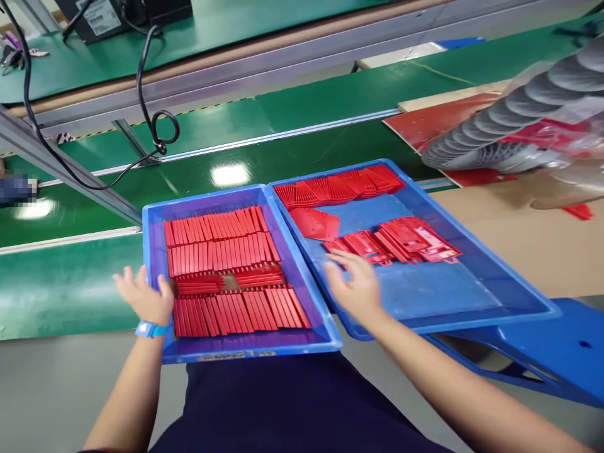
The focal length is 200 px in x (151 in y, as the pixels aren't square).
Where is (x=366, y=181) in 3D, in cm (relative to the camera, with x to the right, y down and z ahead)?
(16.7, -17.8, 73.5)

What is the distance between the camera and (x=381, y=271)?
2.245ft

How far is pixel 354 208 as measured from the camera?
76.0 centimetres

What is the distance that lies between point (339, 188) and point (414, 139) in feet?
1.435

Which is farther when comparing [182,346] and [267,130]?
[267,130]

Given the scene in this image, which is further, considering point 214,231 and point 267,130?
point 267,130

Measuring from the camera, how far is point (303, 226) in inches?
25.71

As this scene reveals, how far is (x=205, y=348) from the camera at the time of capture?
0.410 metres

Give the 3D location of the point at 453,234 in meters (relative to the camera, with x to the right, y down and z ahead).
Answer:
(0.328, 0.025, 0.715)

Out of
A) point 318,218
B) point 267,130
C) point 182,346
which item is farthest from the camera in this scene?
point 267,130

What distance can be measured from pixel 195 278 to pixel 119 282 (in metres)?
0.214

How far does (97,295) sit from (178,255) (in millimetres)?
364

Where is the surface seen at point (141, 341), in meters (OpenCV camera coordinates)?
(-0.248, 0.264, 0.258)

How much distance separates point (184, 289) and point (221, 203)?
0.355 m

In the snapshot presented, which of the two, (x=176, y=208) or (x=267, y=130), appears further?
(x=267, y=130)

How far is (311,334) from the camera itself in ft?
1.649

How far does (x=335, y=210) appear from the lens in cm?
73.9

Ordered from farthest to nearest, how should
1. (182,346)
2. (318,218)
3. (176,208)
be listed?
(318,218) → (176,208) → (182,346)

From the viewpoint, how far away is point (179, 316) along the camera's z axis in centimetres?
42.4

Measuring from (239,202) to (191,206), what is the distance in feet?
0.507

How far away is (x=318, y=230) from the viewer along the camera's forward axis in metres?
0.647

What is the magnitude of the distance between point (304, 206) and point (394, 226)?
24.1 cm

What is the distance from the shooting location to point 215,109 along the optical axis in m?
0.976
